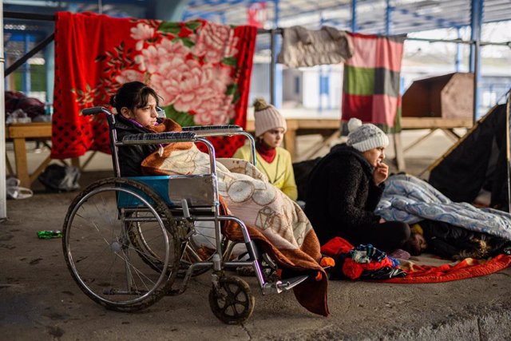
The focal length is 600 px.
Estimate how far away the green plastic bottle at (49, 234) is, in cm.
440.2
